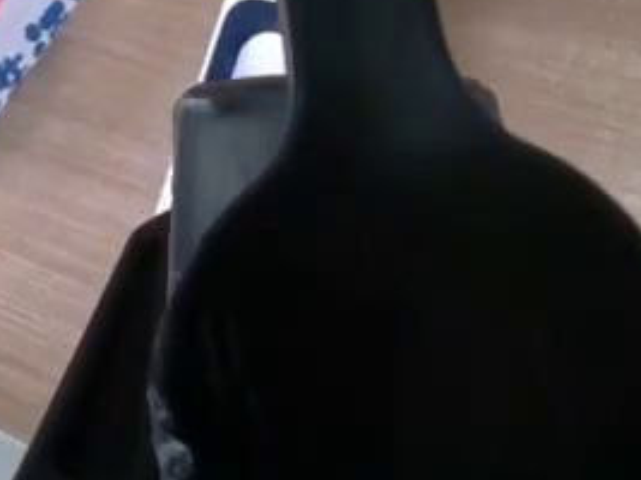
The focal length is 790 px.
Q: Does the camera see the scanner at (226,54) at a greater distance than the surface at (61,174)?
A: no
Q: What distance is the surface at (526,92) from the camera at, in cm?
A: 35.5
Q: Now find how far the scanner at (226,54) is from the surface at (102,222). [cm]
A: 11.5
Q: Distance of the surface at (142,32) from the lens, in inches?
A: 16.1
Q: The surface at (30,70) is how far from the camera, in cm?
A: 41.9
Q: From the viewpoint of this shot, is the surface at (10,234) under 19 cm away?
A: no
